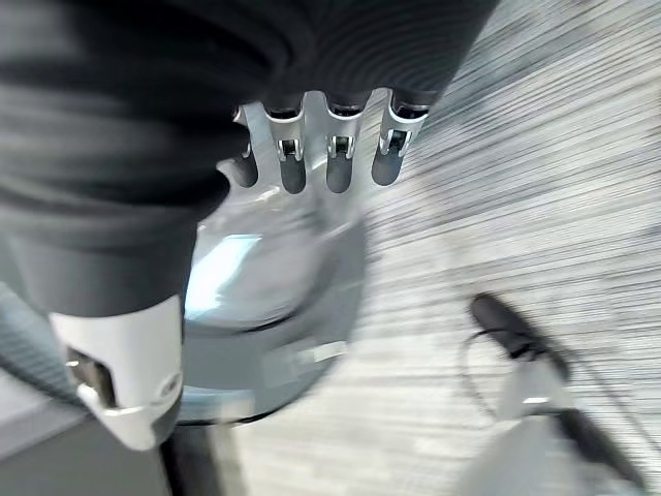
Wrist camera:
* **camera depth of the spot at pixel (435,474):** 70.1 centimeters
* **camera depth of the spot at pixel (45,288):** 6.4 centimeters
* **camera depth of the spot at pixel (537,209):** 52.8 centimeters
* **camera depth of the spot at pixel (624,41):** 43.9 centimeters
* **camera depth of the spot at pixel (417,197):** 62.4 centimeters
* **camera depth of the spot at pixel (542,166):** 51.5 centimeters
